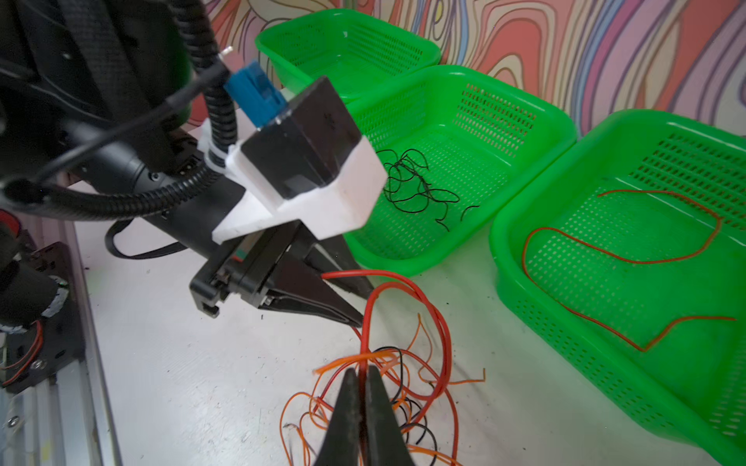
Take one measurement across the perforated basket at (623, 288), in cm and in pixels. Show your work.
Real span ≈ 34.9 cm
Opposite edges: (618, 112), (618, 405)
Span in pixels = 405 − 112 = 293 px
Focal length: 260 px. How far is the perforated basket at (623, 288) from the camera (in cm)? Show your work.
Depth = focal length × real span / span in pixels = 260 × 34.9 / 293 = 31.0 cm
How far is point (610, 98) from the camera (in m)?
0.403
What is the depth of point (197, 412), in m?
0.275
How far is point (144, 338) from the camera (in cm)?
32.1
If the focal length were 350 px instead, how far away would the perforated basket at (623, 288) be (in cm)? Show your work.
Depth = focal length × real span / span in pixels = 350 × 34.9 / 293 = 41.7 cm
